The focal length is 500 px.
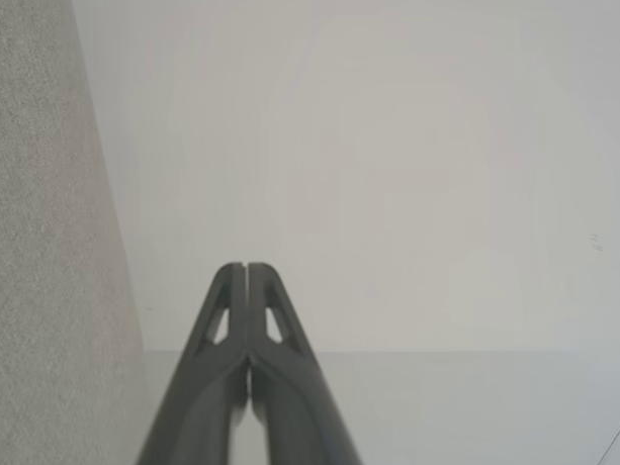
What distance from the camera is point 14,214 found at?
0.801ft

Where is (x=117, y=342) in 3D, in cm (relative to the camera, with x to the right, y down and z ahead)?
(-16.7, 9.6, 42.4)

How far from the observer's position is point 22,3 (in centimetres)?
25.2

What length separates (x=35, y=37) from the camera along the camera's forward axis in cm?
26.9

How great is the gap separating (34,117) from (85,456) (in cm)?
23.3

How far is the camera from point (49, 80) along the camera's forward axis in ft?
0.932

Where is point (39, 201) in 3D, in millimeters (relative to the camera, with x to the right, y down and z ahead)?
(-156, -17, 272)

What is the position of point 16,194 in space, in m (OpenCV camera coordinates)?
(-0.155, -0.019, 0.246)

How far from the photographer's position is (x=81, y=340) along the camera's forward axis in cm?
33.4

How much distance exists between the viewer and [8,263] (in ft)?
0.783

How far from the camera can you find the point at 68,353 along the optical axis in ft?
1.012

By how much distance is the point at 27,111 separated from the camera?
25.8 cm

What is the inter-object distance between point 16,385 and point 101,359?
5.15 inches

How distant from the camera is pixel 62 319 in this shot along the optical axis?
0.300 metres

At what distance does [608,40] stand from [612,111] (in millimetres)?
69
